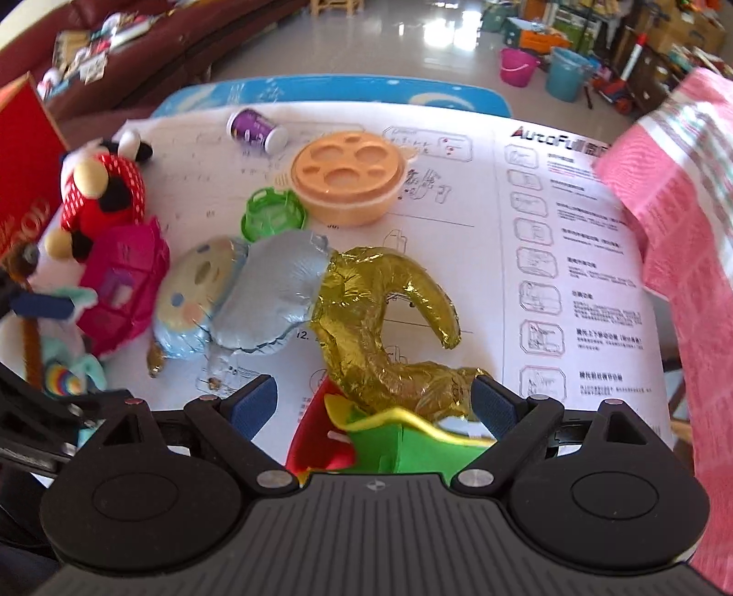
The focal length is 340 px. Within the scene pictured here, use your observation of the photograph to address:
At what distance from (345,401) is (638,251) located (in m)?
0.362

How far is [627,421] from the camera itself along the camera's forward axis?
70 millimetres

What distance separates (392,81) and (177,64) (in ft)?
4.312

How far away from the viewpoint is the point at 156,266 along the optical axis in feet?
0.804

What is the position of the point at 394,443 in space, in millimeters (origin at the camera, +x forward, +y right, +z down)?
(130, 7, 59)

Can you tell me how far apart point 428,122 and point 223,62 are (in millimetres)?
1870

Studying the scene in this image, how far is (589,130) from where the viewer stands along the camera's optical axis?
1.240m

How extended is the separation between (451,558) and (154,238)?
32.1 cm

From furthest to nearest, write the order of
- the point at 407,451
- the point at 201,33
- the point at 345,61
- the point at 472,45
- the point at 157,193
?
the point at 472,45
the point at 345,61
the point at 201,33
the point at 157,193
the point at 407,451

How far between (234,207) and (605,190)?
1.438 feet

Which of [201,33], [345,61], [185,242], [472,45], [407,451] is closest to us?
[407,451]

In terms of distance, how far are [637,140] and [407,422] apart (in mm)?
327

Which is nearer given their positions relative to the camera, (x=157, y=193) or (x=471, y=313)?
(x=471, y=313)

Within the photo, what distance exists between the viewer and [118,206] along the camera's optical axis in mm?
262

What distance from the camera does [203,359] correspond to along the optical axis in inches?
9.74

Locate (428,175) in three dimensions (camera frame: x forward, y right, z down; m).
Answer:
(0.345, 0.056, -0.127)

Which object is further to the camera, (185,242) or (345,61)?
(345,61)

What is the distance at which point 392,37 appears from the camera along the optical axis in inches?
67.16

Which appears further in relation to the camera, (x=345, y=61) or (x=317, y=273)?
(x=345, y=61)

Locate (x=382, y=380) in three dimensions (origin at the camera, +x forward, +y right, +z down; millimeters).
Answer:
(170, 3, 42)

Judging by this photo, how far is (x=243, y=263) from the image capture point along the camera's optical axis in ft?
0.716

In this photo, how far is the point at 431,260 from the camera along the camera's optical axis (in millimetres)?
294

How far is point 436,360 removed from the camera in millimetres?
252
